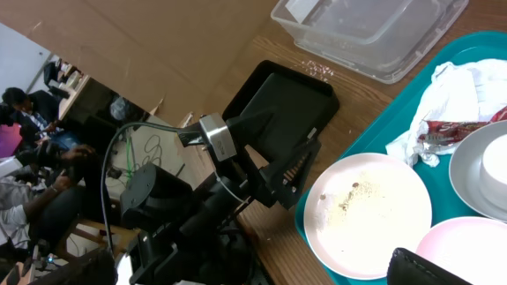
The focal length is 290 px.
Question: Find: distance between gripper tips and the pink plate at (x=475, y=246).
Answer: 353 millimeters

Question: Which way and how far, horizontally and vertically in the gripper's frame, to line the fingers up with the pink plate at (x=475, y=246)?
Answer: 257 millimeters to the right, then 157 millimeters down

